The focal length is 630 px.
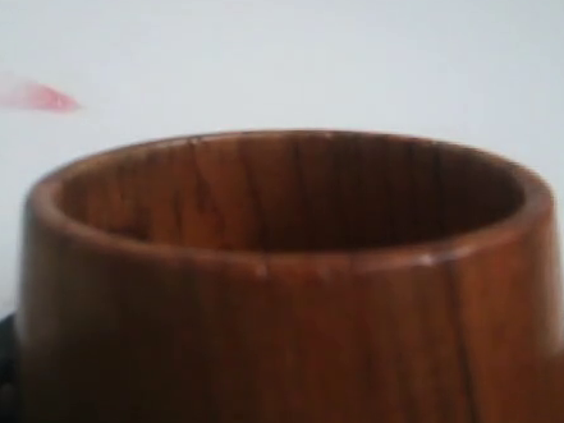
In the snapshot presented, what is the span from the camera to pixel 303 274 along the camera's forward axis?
6.4 centimetres

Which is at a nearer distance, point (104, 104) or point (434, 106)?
point (104, 104)

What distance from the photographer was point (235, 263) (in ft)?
0.21

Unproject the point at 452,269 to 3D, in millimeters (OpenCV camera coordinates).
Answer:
(18, 6, 69)

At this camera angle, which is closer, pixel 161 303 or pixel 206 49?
pixel 161 303

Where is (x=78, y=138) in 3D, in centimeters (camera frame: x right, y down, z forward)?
(-6.6, -2.4, 20.4)

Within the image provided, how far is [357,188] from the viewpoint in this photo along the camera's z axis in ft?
0.41

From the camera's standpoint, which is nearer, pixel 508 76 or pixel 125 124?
pixel 125 124

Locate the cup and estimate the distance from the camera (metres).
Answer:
(297,308), 0.064 metres

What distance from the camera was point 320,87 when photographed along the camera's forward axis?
25.5cm

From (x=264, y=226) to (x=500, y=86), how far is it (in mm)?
200

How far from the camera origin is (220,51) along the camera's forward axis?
25.6 cm

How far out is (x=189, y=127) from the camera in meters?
0.22

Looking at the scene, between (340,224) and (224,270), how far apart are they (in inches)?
2.59

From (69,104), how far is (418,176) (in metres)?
0.14

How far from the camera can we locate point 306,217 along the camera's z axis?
128mm

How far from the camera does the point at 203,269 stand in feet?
0.21
